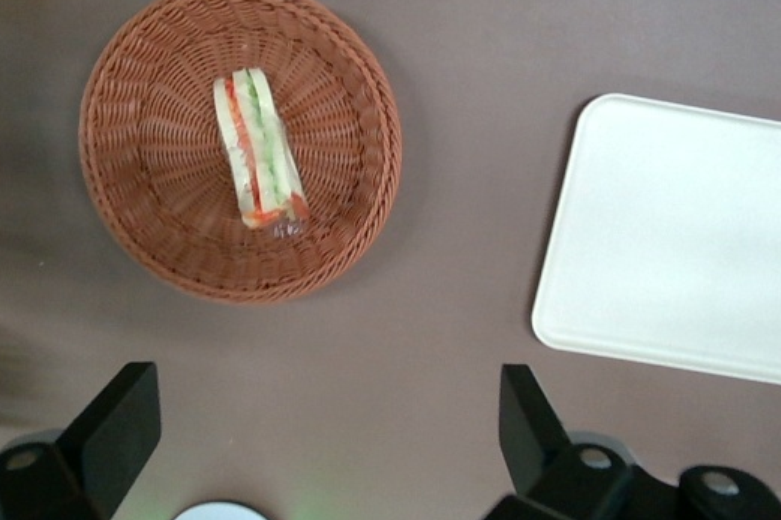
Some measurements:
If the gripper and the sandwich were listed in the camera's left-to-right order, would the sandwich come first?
Yes

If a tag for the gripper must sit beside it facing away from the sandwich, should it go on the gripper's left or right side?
Right

